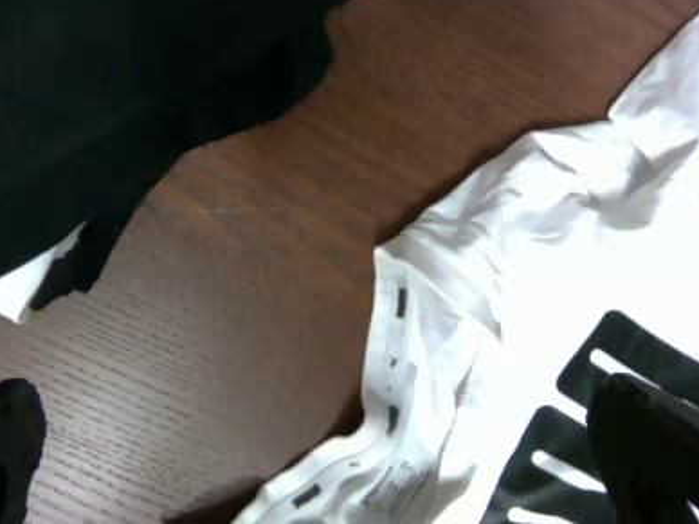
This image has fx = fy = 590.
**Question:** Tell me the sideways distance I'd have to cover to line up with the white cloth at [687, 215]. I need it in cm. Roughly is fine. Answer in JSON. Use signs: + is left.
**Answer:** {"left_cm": -19}

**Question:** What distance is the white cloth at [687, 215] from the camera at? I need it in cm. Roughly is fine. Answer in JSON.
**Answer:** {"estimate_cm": 30}

